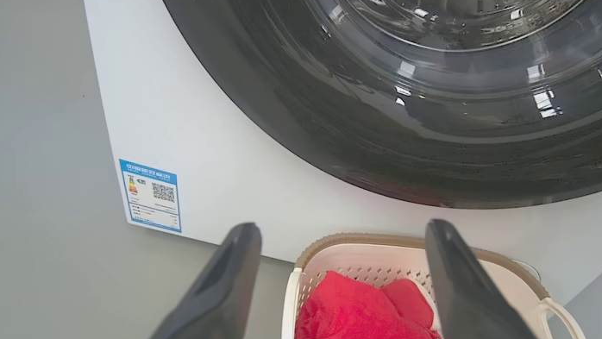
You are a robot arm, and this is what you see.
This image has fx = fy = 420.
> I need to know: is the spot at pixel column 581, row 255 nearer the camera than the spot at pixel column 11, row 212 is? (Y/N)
Y
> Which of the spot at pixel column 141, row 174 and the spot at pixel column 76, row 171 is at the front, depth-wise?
The spot at pixel column 141, row 174
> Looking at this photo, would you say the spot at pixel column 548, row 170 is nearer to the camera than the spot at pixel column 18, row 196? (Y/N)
Y
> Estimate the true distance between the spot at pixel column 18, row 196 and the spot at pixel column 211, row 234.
Roughly 23.8 cm
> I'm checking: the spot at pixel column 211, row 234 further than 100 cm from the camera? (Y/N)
N
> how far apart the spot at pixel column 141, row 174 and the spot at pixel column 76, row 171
Roughly 13.7 cm
